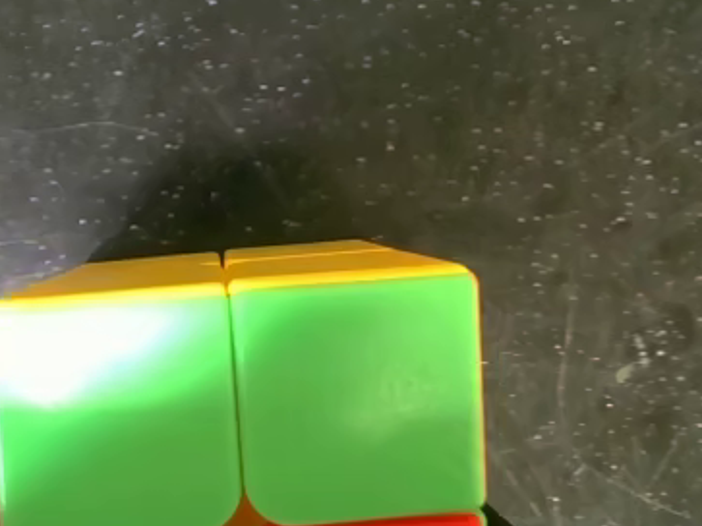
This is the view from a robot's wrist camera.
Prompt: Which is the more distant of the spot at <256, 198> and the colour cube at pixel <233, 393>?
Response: The spot at <256, 198>.

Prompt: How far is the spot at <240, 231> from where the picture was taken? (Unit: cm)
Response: 10.5 centimetres.

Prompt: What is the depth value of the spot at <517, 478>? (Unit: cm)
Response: 12.0 centimetres.

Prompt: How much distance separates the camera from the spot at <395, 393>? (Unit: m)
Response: 0.072 metres.

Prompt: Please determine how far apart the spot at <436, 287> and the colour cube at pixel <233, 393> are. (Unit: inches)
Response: 1.0 inches.

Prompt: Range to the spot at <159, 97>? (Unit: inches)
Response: 4.0 inches.

